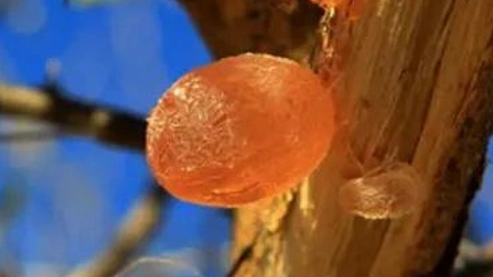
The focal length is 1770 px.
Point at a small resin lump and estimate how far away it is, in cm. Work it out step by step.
Position in the image: (239, 130)
Edges: (147, 160), (332, 102)
Span in the image = √((332 - 147)² + (160 - 102)²) = 194 px
True span ≈ 2.8 cm
Distance = focal length · true span / span in the image = 1770 · 2.8 / 194 = 25.5 cm
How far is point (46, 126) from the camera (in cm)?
36.6
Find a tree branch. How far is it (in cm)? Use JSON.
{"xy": [99, 270], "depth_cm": 47.0}
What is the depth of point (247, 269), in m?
0.312
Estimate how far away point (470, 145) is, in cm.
26.7
